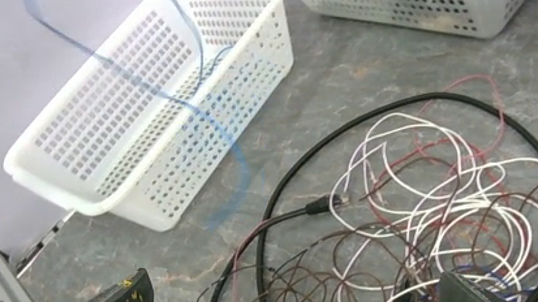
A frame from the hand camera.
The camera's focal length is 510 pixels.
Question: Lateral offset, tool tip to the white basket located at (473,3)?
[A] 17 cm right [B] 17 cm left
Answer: A

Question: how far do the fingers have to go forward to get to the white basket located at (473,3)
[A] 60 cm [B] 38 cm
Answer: B

